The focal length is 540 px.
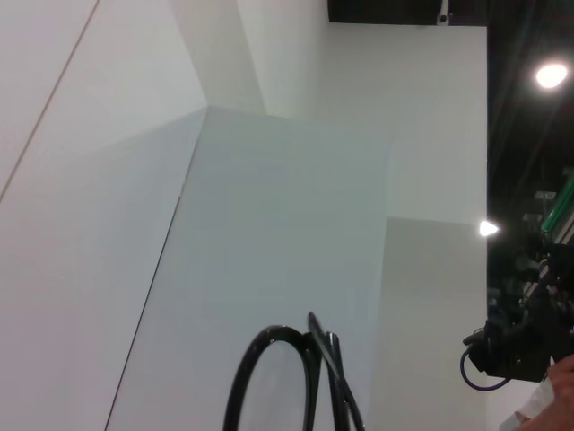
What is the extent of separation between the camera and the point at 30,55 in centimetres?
58.8

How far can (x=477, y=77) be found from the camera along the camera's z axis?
2.357m

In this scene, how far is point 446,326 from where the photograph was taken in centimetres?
185.0

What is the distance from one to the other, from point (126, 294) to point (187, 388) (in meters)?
0.177

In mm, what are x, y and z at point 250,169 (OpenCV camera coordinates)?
(-59, -94, 1055)

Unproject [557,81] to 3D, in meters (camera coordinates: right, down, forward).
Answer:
(1.652, -0.818, 3.301)

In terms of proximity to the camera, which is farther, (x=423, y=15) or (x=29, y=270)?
(x=423, y=15)

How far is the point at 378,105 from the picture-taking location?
7.783 ft

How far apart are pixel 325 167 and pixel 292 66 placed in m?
1.053

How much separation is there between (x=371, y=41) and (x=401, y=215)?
0.961 m

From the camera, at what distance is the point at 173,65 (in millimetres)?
946

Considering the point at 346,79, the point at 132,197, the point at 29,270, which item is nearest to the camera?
the point at 29,270

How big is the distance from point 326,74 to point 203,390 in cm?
192.5

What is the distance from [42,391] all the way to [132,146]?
1.182 ft

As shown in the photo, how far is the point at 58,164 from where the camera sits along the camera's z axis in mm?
655

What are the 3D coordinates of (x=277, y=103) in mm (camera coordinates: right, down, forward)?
(-12, -380, 1819)

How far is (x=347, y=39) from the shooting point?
2.617 meters

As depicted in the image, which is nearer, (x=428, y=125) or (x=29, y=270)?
(x=29, y=270)

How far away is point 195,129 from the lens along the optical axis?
1067mm

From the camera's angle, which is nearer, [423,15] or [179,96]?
[179,96]

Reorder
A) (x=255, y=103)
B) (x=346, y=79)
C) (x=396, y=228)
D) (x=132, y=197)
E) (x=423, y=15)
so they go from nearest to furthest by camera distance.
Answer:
(x=132, y=197) → (x=255, y=103) → (x=396, y=228) → (x=346, y=79) → (x=423, y=15)

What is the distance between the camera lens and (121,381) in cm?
87.4

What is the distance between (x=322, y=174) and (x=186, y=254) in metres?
0.299
